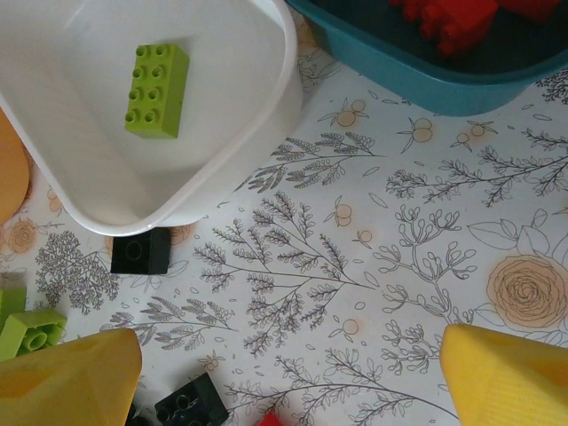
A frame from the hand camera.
What is the remaining forward travel for the fingers to reach the red plastic lego brick at pixel (456, 24)? A rough figure will do.
Answer: About 13 centimeters.
L/R offset to the white container at pixel (125, 184) from the tips? A rough figure will do.
Answer: Left 12 centimeters.
How much approach distance remains between the fingertips and the white container at pixel (125, 184)? A rough figure will do.
Answer: About 16 centimeters.
Calculate the gripper-frame translation, excluding approach, that aligns the gripper with the red plastic lego brick at pixel (456, 24). A rough figure will do.
Answer: Right 9 centimeters / up 9 centimeters.
